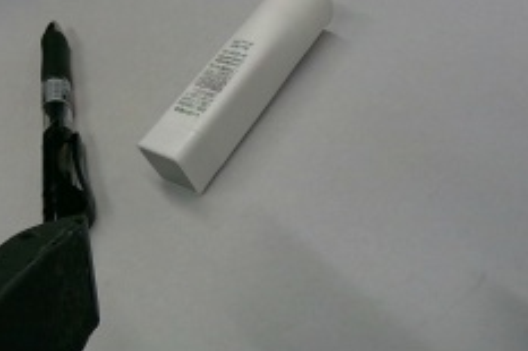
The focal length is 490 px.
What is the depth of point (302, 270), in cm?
13.6
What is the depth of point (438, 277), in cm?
12.5
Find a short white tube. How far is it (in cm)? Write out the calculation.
Position in the image: (189, 143)
Edge pixels: (213, 57), (268, 101)
Apparent span = √((268 − 213)² + (101 − 57)²) = 70 px
Real span ≈ 2.3 cm
Depth = focal length × real span / apparent span = 490 × 2.3 / 70 = 16.1 cm
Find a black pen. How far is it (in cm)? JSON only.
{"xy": [69, 200], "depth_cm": 16.3}
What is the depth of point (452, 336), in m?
0.116
